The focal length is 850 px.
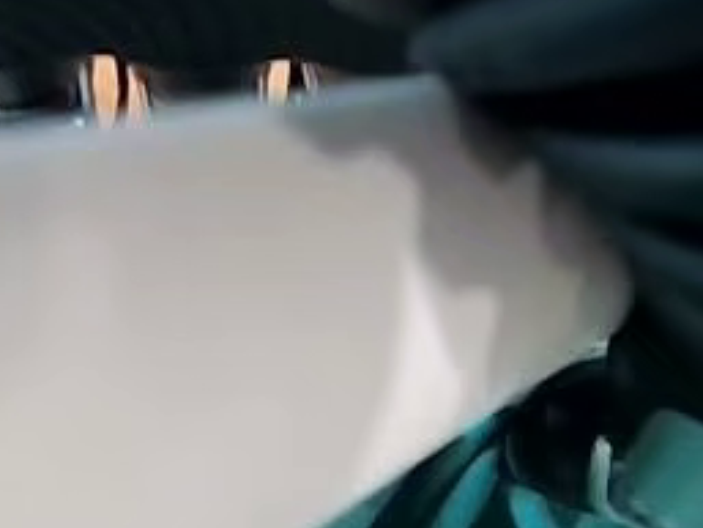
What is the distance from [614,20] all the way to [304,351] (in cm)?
2.8

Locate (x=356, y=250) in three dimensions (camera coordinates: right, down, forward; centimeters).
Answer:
(0.0, -0.1, 6.3)

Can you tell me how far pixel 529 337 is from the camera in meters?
0.079

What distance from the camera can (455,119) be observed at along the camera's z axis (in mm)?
72

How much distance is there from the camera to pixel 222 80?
8.5 cm

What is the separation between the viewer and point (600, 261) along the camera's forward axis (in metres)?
0.080

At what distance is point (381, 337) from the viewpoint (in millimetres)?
64

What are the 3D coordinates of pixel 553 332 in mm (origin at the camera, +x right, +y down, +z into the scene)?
(19, 7, 81)

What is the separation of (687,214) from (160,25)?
0.157ft

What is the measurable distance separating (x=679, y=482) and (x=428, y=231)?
1.88 inches

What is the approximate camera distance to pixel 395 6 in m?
0.069

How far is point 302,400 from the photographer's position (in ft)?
0.198

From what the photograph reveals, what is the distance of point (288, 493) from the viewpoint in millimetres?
63

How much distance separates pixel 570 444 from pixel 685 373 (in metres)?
0.030

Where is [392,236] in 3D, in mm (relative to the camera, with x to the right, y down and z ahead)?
(3, -2, 65)

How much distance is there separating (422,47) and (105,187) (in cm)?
3.2

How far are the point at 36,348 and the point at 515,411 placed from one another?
0.249 feet

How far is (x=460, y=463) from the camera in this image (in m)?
0.126
